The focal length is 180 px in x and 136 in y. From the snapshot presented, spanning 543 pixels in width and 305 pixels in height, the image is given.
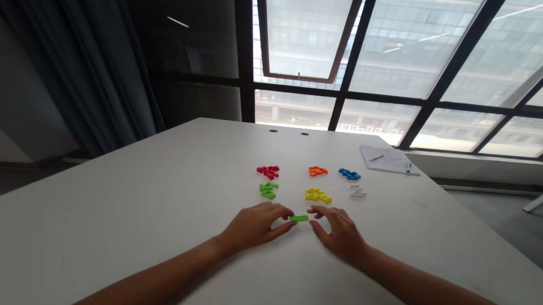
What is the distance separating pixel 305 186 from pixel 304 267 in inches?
11.89

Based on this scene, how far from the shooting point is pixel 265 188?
53.9 cm

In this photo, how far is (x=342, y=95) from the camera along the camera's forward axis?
1.485 metres

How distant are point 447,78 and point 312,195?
187.8 centimetres

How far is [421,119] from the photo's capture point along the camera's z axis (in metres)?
1.613

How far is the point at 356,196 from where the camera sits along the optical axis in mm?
509

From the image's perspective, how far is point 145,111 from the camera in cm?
178.6

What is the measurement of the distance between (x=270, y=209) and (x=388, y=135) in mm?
2088

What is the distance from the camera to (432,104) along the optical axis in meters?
1.488

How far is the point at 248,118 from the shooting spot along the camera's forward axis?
5.862 ft

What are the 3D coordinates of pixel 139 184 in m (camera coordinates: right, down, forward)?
(-0.465, 0.156, 0.727)

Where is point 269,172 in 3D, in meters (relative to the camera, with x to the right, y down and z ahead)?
(-0.001, 0.093, 0.627)

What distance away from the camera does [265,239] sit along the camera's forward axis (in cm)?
32.8

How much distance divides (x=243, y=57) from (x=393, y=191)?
1644 millimetres

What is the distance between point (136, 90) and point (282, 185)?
68.27 inches

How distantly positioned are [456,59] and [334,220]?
1.994 meters

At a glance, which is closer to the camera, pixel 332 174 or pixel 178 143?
pixel 332 174

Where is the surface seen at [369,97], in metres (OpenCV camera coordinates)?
(0.853, -0.638, 1.496)

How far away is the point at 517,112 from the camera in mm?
1446
